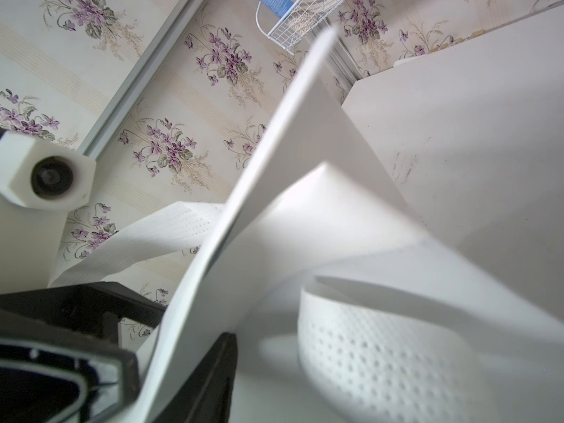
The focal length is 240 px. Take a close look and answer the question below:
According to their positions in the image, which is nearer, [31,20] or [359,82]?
[31,20]

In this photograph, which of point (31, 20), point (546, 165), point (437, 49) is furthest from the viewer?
point (437, 49)

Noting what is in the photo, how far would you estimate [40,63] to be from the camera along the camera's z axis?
0.412 metres

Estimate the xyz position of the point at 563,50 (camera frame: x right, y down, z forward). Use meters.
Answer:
(0.336, -0.180, 0.271)

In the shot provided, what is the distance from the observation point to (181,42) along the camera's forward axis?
49.1 centimetres

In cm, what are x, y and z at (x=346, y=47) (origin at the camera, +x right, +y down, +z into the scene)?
(16.7, -39.5, 60.5)

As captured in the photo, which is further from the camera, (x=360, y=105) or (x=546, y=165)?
(x=360, y=105)

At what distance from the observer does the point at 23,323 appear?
0.239 feet

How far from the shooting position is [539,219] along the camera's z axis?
0.215 meters

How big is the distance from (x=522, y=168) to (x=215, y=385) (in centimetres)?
33.8

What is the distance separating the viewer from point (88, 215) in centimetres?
48.1

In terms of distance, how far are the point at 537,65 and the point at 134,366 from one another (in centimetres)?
47.4

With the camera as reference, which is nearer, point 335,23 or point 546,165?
point 546,165

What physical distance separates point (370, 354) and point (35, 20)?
25.15 inches

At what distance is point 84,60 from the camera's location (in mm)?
434

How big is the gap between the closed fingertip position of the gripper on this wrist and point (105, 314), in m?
0.103

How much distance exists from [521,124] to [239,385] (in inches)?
14.83

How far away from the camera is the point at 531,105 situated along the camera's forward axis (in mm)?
267

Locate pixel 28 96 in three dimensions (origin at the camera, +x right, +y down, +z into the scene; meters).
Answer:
(-0.431, -0.183, 0.414)

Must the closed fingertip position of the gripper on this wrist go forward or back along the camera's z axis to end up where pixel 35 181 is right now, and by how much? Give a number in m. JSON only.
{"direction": "forward", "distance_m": 0.018}

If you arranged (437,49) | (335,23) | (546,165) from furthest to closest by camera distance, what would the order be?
(335,23) > (437,49) > (546,165)

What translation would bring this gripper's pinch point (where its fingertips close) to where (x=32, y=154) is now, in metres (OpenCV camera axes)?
(-0.115, -0.074, 0.014)

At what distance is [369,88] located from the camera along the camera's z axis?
556 mm

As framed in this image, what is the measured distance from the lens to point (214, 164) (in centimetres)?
56.4

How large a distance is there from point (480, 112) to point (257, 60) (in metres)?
0.461

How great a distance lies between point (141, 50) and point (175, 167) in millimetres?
215

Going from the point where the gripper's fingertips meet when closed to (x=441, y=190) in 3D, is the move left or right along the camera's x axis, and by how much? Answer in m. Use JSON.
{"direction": "right", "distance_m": 0.204}
